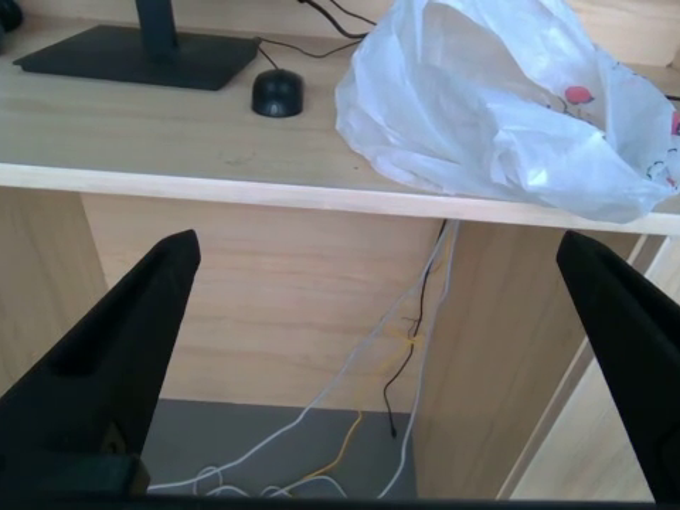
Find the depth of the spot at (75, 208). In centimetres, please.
88.9 cm
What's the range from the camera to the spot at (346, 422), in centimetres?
122.1 cm
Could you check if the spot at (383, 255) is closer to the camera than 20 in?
No
